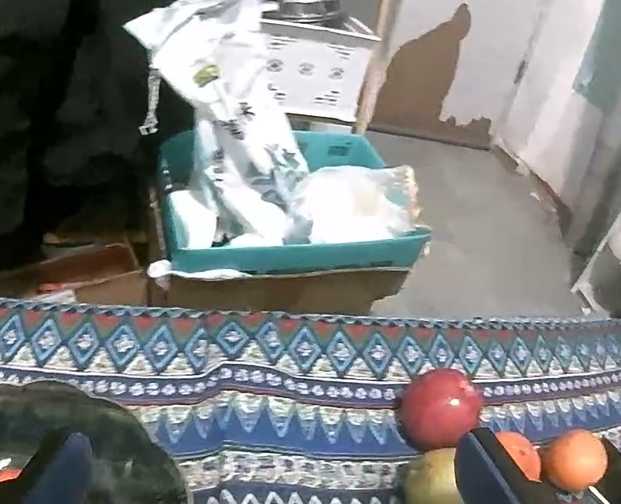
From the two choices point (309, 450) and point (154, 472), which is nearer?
point (154, 472)

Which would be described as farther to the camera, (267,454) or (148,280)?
(148,280)

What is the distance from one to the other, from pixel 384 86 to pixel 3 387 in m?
1.66

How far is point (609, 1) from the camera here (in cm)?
130.6

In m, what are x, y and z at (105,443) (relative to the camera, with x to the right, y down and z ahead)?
(-0.149, 0.139, 0.304)

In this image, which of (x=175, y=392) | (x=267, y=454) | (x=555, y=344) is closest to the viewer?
(x=267, y=454)

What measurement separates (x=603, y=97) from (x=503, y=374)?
4.857ft

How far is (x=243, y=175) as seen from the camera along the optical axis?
0.62m

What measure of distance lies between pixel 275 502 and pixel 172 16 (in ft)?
1.61

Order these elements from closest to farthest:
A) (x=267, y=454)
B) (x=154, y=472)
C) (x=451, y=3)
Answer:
(x=154, y=472) < (x=267, y=454) < (x=451, y=3)

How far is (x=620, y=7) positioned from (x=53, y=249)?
1.84 meters

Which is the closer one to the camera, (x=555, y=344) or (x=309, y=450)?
(x=309, y=450)

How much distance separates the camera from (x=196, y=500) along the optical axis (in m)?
0.31

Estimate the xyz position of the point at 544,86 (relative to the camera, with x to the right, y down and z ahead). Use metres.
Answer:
(0.940, -0.675, 1.662)

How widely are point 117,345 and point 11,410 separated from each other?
0.11 meters

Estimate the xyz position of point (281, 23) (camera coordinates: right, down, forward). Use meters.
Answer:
(-0.040, -0.364, 0.692)

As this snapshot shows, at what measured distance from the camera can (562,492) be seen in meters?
0.38

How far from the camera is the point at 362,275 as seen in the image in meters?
0.65

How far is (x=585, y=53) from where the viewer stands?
146.3cm

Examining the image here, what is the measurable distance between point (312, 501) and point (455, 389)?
0.15 m

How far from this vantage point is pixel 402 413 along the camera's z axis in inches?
15.42

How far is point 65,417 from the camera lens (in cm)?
30.6

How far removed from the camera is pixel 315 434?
0.37 metres
